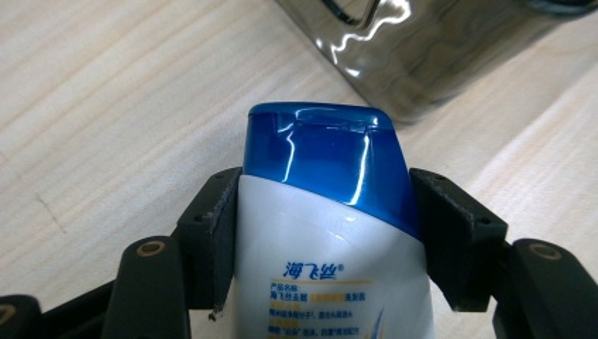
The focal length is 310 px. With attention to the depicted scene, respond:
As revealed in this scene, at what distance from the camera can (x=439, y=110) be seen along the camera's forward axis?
12.9 cm

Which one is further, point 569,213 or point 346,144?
point 569,213

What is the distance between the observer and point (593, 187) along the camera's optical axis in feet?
0.414

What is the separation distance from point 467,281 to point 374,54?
71mm

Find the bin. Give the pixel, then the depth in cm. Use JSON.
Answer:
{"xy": [422, 57], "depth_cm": 8.1}

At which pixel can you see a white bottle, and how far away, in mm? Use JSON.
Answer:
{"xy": [332, 260], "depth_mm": 73}

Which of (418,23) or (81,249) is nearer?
(418,23)

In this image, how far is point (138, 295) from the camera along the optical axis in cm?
5.3

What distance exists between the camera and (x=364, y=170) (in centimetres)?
8.0

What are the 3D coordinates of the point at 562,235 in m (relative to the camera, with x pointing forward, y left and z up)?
(0.123, -0.106, -0.026)

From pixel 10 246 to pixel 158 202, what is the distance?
0.182 feet

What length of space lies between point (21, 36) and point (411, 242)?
0.169 meters

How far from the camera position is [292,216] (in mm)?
77

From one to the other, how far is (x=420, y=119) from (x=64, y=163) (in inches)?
5.47

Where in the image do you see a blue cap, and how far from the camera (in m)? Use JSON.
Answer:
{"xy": [322, 160], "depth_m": 0.080}

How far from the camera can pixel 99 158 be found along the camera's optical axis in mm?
120

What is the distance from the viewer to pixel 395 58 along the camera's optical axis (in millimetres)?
91

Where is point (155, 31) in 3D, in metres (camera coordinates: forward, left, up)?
(0.129, 0.061, 0.059)

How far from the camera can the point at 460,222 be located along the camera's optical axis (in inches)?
2.87
